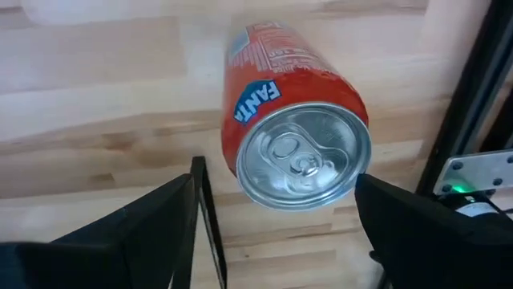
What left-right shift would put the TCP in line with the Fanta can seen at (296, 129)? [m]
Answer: 0.007 m right
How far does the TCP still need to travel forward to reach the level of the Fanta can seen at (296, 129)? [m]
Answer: 0.012 m
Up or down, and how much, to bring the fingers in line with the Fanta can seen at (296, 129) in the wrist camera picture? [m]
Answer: 0.023 m up
